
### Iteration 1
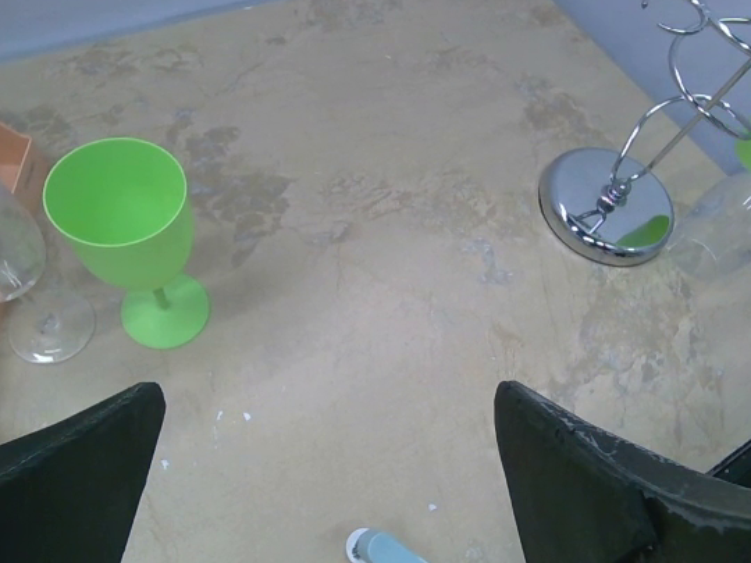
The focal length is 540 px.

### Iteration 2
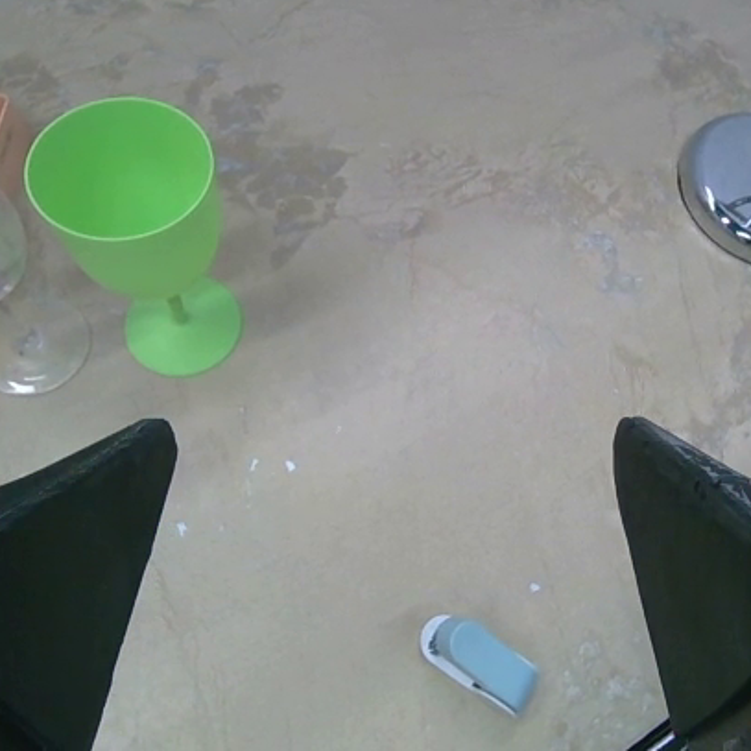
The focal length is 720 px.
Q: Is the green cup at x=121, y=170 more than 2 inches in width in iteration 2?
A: yes
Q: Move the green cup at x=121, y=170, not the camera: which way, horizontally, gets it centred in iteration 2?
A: right
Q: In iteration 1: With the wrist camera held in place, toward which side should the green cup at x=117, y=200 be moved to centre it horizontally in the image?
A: right
